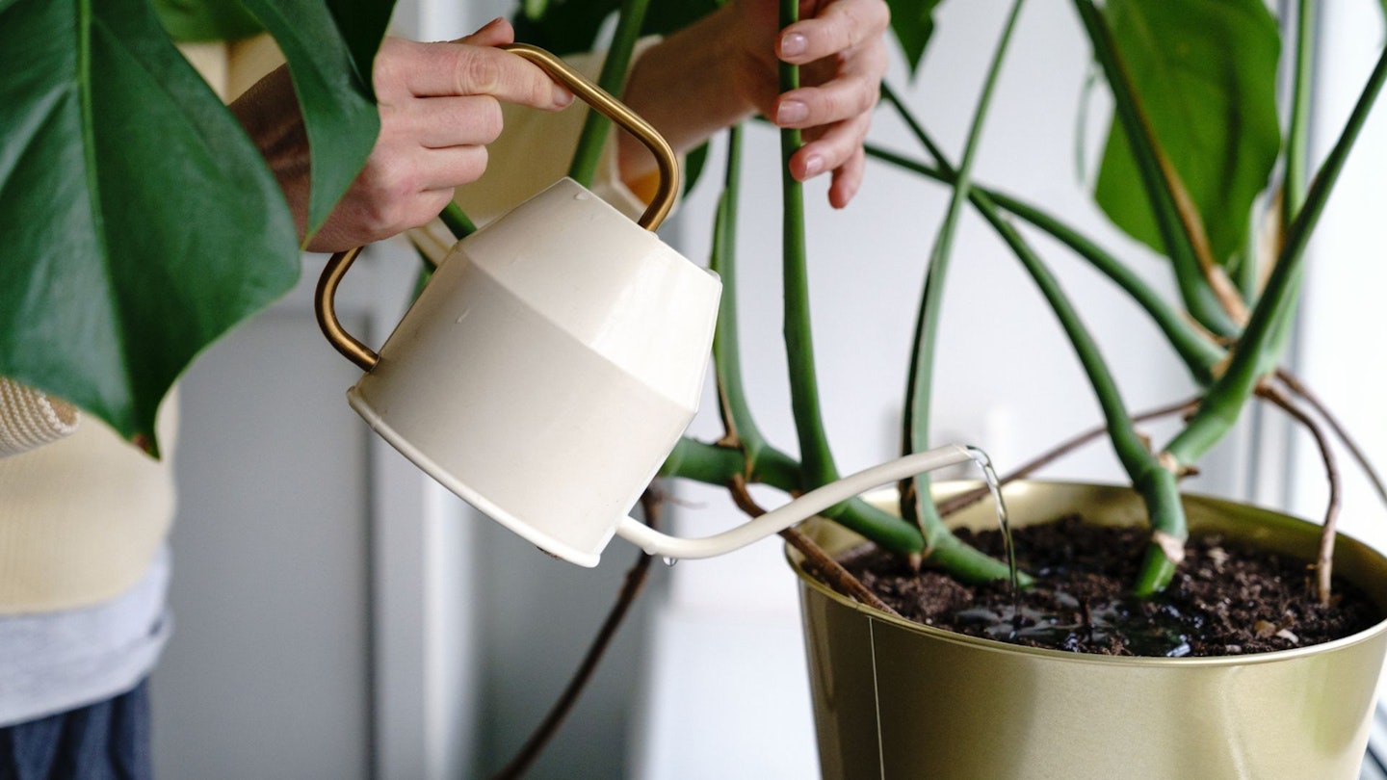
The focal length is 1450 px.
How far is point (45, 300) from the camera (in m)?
0.46
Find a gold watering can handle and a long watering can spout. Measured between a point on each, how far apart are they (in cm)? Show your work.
Gold watering can handle: at (586, 96), depth ≈ 62.4 cm
Long watering can spout: at (797, 506), depth ≈ 67.2 cm
Difference across the image ≈ 20.3 cm
Depth difference = 67.2 - 62.4 = 4.8 cm
Straight-line distance = sqrt(difference across the image^2 + depth difference^2) = sqrt(20.3^2 + 4.8^2) = 20.9 cm
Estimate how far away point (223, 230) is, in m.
0.48
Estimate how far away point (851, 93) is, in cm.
84.4
